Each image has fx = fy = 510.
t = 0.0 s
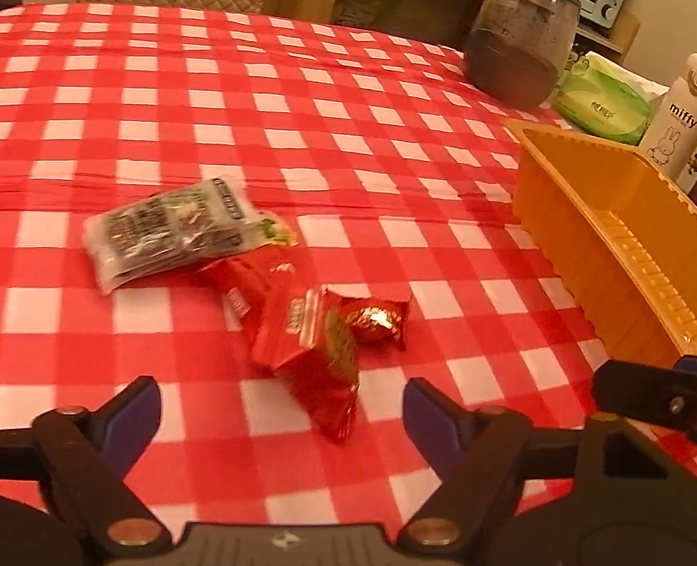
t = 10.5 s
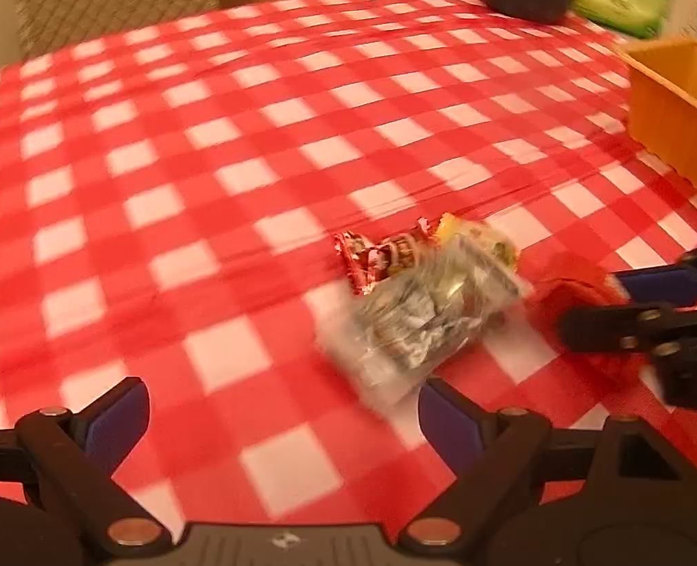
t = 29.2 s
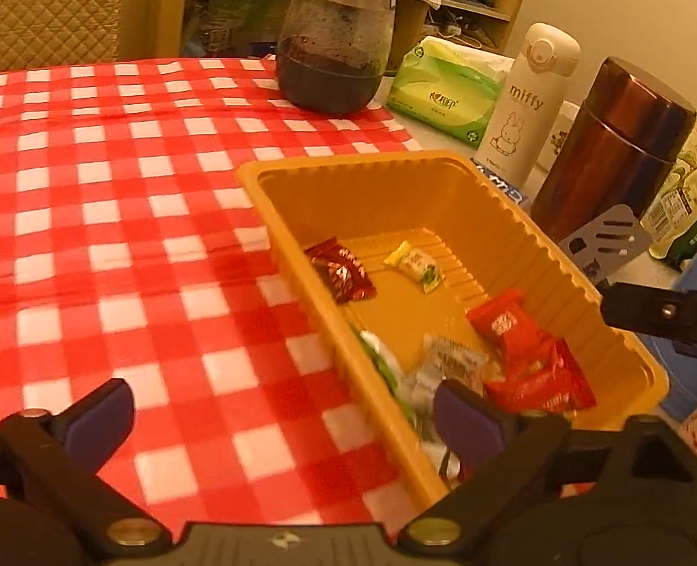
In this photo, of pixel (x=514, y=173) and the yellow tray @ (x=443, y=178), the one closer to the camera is the yellow tray @ (x=443, y=178).
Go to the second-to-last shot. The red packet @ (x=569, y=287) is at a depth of 19 cm.
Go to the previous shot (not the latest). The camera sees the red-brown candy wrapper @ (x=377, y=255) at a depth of 22 cm.
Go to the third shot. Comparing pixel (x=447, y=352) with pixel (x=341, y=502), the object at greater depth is pixel (x=447, y=352).
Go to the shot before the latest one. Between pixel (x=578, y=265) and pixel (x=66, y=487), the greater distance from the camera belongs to pixel (x=578, y=265).
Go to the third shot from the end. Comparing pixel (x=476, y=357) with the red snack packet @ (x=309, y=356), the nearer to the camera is the red snack packet @ (x=309, y=356).
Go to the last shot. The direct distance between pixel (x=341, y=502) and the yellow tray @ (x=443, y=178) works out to 28 cm.
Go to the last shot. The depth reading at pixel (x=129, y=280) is 32 cm.
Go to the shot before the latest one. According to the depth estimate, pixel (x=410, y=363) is 18 cm from the camera.
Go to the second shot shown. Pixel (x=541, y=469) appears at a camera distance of 9 cm.
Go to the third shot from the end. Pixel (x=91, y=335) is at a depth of 21 cm.
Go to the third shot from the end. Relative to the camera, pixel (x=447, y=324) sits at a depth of 29 cm.
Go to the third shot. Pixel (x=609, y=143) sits 42 cm from the camera.
